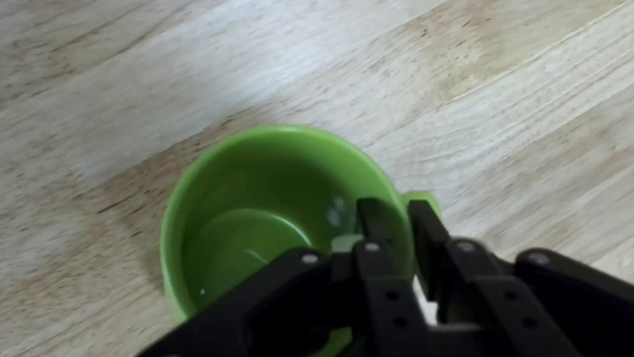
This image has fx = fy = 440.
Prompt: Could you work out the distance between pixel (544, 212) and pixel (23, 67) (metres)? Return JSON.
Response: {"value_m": 0.309}

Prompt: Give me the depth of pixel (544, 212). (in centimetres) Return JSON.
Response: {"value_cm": 29.3}

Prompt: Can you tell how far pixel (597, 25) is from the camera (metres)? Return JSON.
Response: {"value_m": 0.277}

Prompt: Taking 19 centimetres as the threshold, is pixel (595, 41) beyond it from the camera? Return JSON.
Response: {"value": true}

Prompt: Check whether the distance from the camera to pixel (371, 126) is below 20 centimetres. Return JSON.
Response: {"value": false}

